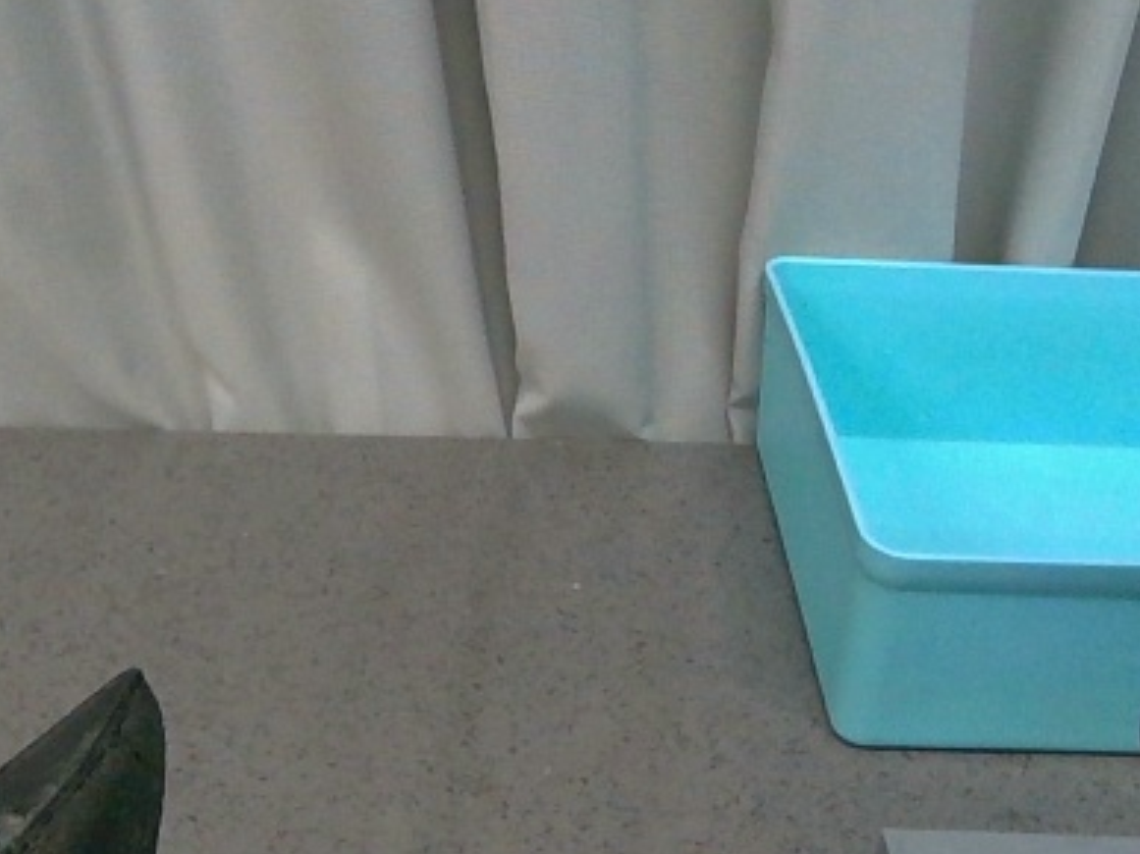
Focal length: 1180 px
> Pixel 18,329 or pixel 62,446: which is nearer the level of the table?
Pixel 62,446
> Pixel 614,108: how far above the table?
About 18.1 centimetres
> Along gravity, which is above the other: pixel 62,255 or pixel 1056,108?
Pixel 1056,108
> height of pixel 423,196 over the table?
About 13.5 centimetres
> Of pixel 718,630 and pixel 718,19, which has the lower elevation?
Pixel 718,630
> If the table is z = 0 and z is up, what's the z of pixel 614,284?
About 9.5 centimetres
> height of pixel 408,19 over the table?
About 21.6 centimetres
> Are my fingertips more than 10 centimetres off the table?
Yes
